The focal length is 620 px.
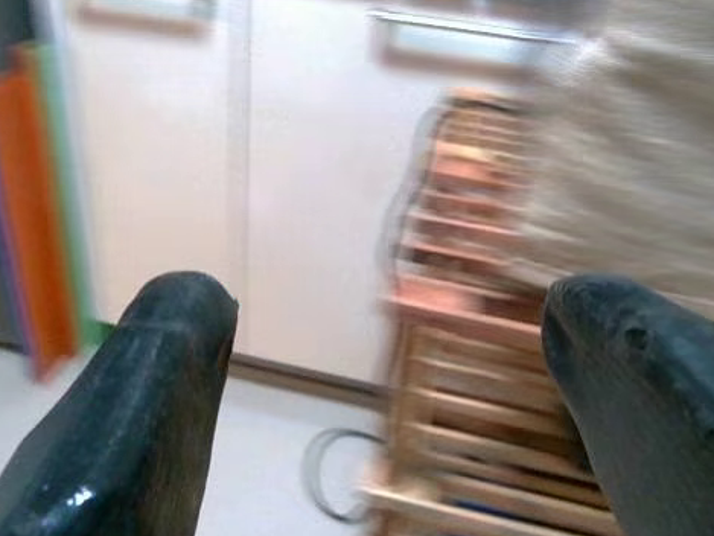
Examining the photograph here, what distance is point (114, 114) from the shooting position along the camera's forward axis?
37.52 inches

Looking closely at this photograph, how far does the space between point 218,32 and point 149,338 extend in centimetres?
86.9

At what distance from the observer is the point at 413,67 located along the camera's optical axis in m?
0.812

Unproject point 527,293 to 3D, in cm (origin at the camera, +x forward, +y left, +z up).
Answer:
(40.9, -11.3, -1.6)

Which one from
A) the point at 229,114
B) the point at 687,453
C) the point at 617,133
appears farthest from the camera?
the point at 229,114

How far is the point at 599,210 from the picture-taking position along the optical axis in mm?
361

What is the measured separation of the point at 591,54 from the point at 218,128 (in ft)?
2.248

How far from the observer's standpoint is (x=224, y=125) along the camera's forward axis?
916mm

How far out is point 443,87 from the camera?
0.815 metres

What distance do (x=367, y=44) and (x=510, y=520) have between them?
23.62 inches

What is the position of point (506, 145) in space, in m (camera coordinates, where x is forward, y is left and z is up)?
(0.719, -0.175, 0.145)

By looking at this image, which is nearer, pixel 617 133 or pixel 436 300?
pixel 617 133

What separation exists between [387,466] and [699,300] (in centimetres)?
27.5

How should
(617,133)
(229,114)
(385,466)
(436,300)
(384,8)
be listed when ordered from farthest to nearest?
(229,114) → (384,8) → (385,466) → (436,300) → (617,133)

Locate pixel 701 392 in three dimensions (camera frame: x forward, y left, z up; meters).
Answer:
(0.067, -0.037, -0.013)

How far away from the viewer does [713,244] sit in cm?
35.2

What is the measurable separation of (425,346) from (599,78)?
0.677 ft

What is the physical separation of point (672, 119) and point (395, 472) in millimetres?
345

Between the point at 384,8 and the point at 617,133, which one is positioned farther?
the point at 384,8

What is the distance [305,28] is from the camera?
2.701 ft

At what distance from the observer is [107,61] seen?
91.3cm

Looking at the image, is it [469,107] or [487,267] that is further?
[469,107]

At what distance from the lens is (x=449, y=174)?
0.616m
